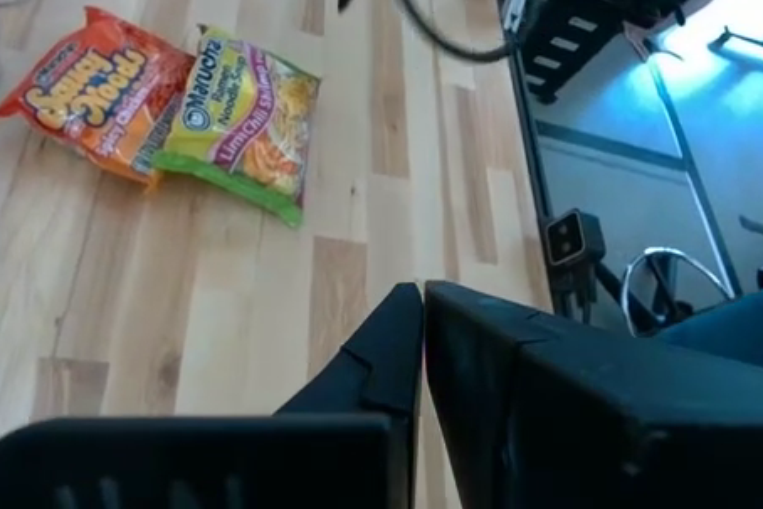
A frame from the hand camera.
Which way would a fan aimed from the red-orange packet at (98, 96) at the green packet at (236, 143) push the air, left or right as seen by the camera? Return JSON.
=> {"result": "right"}
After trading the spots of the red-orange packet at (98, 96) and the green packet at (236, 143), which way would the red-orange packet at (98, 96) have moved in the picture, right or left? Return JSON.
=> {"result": "right"}
